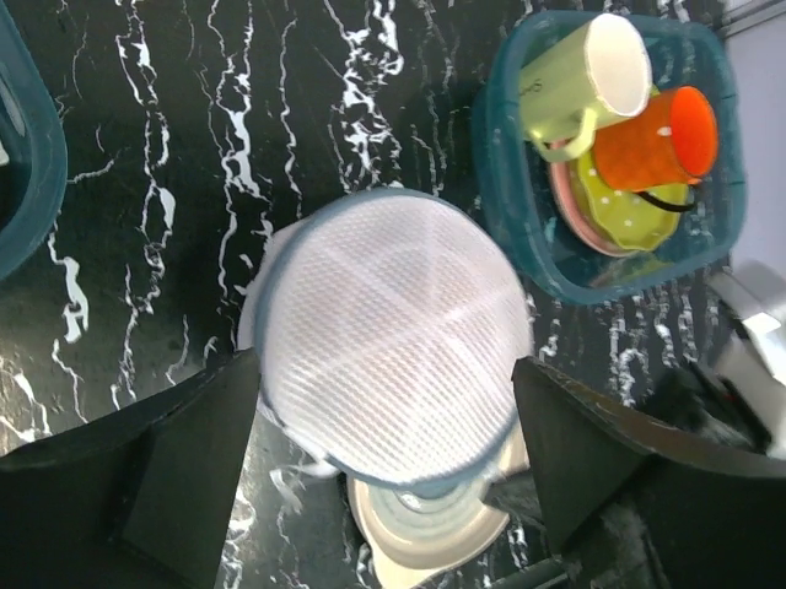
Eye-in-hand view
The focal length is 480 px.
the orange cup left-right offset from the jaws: right by 0.25 metres
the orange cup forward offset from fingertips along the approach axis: 0.31 metres
